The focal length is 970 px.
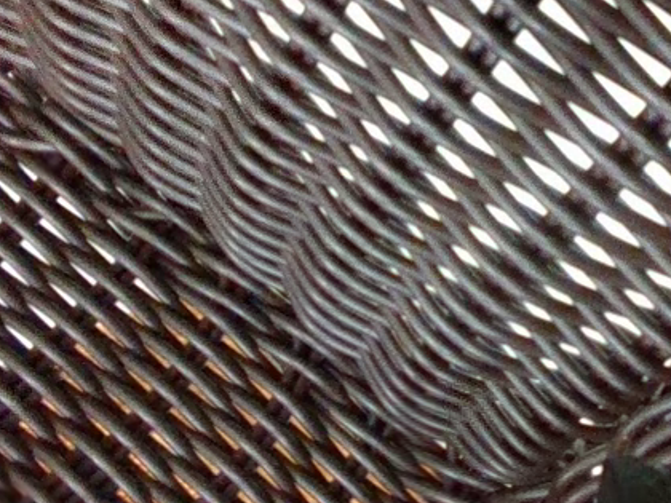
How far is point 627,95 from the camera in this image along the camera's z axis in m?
0.164

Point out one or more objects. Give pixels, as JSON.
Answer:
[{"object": "dark weave", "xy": [360, 189]}]

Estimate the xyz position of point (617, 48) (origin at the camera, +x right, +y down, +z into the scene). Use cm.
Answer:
(4.7, -3.4, 16.2)

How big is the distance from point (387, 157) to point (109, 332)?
8.6cm

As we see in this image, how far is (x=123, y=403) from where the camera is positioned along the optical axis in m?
0.231

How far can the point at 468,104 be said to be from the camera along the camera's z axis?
182mm

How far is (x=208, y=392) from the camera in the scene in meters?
0.234

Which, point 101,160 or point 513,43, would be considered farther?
point 101,160

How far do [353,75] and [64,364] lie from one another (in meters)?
0.100

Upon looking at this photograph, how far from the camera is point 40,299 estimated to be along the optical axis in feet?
0.787

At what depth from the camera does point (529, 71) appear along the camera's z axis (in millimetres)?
172

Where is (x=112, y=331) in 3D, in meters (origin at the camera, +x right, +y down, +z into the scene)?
(-0.054, 0.019, 0.239)

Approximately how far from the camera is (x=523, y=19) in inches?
6.67

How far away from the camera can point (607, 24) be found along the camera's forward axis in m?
0.162

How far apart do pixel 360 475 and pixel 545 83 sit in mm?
105

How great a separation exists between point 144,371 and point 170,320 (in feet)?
0.046
